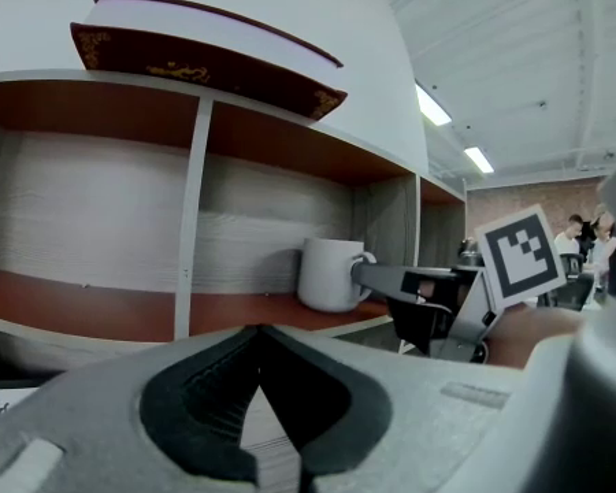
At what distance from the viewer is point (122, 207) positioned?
188mm

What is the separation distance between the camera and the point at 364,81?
422mm

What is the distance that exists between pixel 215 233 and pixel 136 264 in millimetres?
115

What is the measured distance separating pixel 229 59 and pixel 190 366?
0.593 feet

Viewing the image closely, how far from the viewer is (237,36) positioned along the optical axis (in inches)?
3.86

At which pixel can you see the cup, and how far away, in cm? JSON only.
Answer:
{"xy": [329, 275], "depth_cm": 25.9}

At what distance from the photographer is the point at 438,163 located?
3795mm

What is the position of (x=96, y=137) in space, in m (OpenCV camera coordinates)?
(-0.263, -0.136, 0.154)

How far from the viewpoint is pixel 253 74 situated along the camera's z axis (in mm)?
122

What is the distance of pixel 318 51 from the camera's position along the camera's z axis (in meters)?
0.139

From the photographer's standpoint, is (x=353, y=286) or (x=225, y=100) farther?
(x=353, y=286)

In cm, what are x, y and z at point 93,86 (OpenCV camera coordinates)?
(-16.6, -12.8, 8.0)

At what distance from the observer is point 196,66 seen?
10.3 cm

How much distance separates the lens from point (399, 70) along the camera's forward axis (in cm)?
52.3

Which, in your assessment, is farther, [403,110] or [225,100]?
[403,110]

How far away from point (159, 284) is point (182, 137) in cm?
19.0

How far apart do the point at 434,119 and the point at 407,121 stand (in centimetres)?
196.6

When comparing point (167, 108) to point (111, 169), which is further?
point (111, 169)
